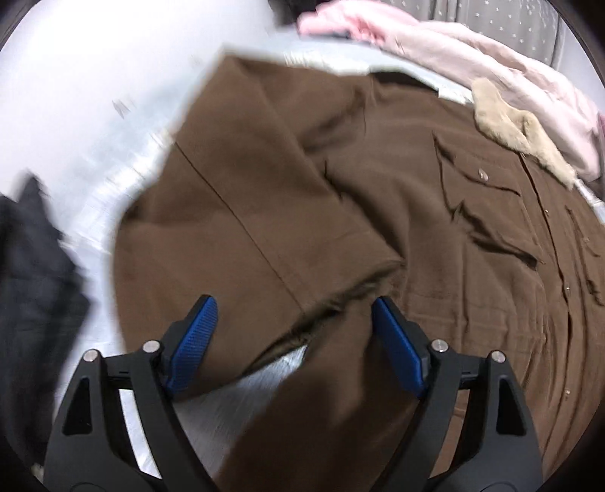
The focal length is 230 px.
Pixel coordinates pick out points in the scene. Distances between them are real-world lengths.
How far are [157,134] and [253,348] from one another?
22.9 centimetres

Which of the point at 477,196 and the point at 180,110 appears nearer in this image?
the point at 477,196

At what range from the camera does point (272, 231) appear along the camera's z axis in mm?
123

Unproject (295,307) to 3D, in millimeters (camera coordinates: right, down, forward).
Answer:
(0, 29, 105)

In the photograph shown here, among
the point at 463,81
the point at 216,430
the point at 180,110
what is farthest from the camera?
the point at 463,81

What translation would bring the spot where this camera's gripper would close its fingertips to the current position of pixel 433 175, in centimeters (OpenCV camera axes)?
(10.4, -8.5, 1.5)

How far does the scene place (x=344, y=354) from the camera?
3.86 inches

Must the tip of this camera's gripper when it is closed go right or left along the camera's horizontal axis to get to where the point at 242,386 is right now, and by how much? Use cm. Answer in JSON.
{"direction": "left", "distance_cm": 2.5}

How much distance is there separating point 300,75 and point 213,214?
13.5 cm

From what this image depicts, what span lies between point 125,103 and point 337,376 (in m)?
0.47

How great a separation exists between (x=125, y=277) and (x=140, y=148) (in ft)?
0.49

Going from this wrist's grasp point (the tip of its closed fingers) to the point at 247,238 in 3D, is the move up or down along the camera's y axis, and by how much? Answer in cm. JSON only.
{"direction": "up", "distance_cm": 3.7}

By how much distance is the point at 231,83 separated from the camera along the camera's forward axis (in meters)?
0.12

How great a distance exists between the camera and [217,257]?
0.12 metres

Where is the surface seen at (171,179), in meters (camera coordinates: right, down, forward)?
(-0.073, -0.038, 0.121)

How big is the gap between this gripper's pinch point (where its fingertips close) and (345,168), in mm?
89

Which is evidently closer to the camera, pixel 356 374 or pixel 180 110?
pixel 356 374

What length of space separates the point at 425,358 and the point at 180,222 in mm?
137

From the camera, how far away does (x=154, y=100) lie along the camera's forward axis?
247 mm

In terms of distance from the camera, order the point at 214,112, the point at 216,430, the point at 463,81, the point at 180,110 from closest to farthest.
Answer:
the point at 216,430 → the point at 214,112 → the point at 180,110 → the point at 463,81

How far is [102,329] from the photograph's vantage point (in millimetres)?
101

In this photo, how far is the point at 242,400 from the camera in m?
0.09

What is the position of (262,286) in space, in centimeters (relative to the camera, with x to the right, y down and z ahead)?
(-1.5, 2.1, 11.0)

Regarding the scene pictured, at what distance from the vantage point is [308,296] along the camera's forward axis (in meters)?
0.11

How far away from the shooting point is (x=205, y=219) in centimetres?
12.6

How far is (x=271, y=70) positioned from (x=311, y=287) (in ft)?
0.54
